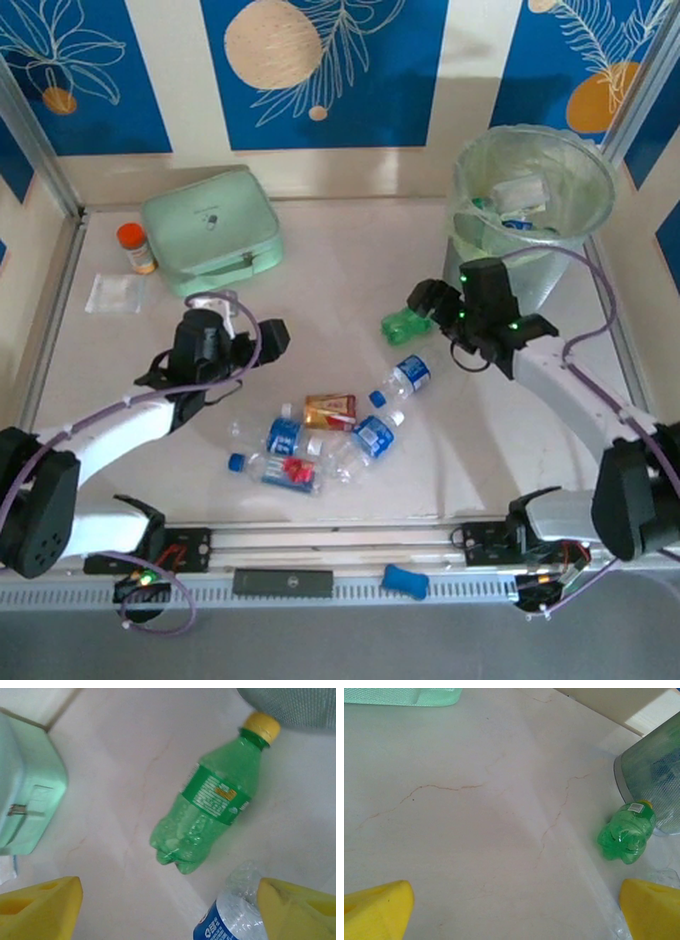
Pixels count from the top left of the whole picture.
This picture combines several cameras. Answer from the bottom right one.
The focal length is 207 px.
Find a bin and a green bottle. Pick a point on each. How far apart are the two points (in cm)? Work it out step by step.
Bin: at (654, 777), depth ≈ 37.7 cm
Green bottle: at (625, 832), depth ≈ 28.1 cm
Difference in the image plane ≈ 14.2 cm
Depth difference = 37.7 - 28.1 = 9.6 cm
Straight-line distance = √(difference in the image plane² + depth difference²) = √(14.2² + 9.6²) = 17.1 cm
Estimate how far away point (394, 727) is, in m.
0.216
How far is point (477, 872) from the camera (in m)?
0.203
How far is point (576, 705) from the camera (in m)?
0.476
